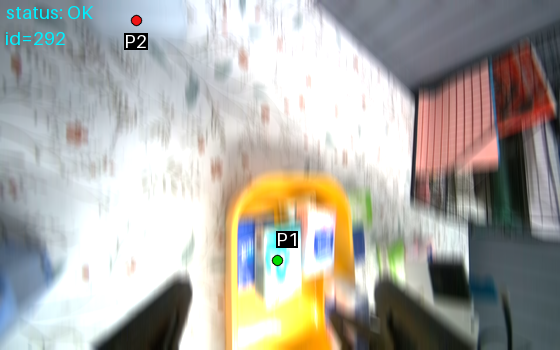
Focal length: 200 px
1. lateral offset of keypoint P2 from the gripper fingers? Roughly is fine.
Left 5 in.
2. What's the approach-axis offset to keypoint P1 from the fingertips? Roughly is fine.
3 in.
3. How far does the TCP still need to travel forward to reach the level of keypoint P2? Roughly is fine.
6 in.
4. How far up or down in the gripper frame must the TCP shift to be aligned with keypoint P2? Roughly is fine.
Up 5 in.
